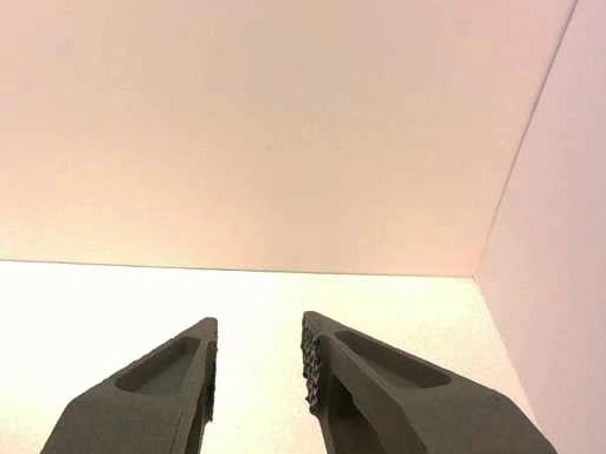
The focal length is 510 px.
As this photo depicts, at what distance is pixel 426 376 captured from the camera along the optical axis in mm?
98

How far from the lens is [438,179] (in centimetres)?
57.9

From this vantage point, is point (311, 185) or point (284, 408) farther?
point (311, 185)

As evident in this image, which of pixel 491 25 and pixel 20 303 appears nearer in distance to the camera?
pixel 491 25

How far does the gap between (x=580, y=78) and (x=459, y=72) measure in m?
0.101

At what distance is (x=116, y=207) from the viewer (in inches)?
22.34

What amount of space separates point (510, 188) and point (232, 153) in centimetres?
30.6

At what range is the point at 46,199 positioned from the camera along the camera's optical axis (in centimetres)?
55.7

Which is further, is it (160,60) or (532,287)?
(532,287)

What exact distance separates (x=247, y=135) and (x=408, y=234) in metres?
0.227

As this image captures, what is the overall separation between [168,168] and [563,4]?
0.404 meters

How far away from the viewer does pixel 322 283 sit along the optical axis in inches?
24.54

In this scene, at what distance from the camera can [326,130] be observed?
0.533m

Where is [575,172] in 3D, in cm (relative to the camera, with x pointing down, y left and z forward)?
(-4.9, -24.4, 49.4)

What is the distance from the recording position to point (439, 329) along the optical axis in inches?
22.97

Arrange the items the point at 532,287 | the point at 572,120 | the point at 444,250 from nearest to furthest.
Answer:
the point at 572,120
the point at 532,287
the point at 444,250

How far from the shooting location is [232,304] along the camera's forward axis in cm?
58.1

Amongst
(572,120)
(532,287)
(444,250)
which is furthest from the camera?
(444,250)

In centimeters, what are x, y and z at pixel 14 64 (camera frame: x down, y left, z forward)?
(-16.3, 28.6, 47.0)

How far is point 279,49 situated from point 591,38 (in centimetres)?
27.1

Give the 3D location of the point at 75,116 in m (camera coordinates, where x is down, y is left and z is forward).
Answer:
(-0.117, 0.238, 0.503)

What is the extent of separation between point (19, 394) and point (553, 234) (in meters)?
0.544

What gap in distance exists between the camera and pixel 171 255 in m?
0.612
